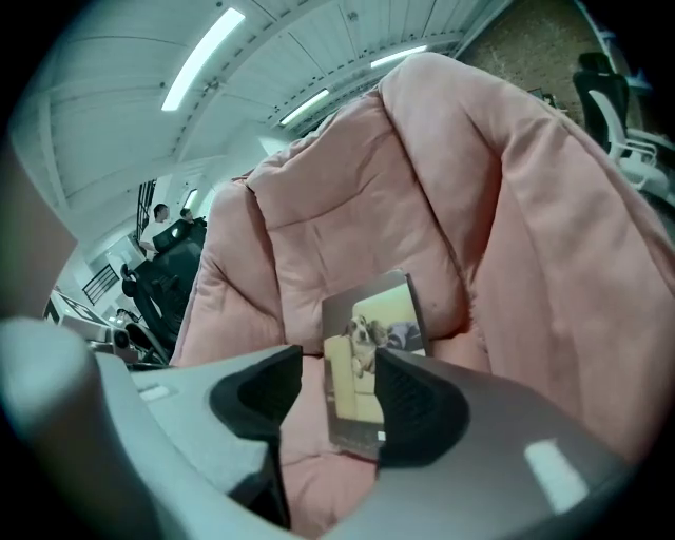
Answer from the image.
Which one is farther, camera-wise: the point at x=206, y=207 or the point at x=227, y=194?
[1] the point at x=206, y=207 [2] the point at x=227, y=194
1
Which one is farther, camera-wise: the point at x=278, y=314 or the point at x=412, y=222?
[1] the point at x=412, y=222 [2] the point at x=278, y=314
2
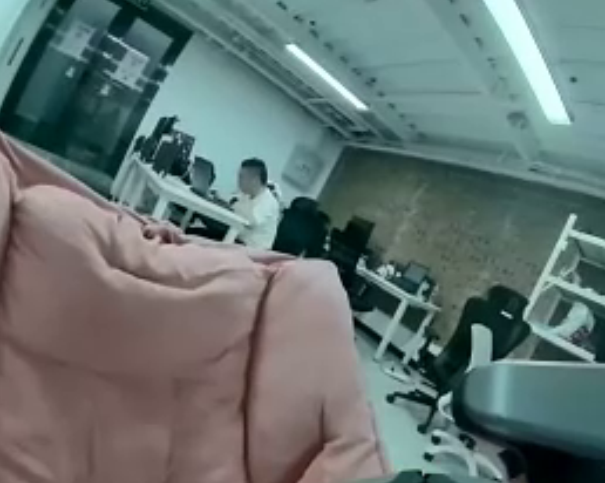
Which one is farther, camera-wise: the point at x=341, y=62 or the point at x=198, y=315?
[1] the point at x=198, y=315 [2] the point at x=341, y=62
2
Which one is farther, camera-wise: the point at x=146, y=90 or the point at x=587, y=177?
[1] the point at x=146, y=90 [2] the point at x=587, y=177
1
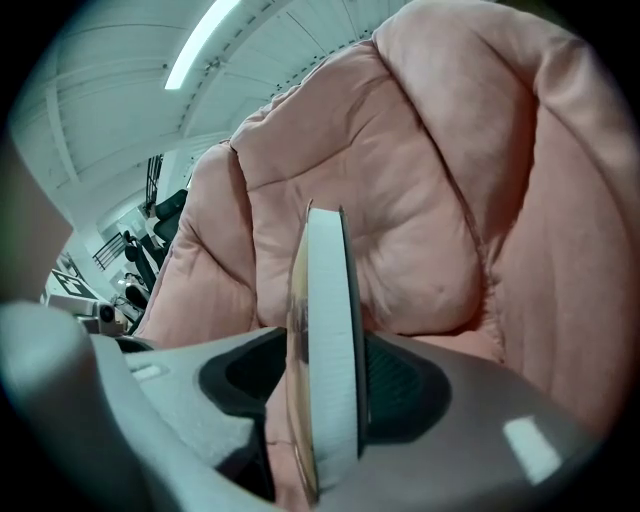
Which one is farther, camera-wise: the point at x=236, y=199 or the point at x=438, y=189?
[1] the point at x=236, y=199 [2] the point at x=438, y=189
1
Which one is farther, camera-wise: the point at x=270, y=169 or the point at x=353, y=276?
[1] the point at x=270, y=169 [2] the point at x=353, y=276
1
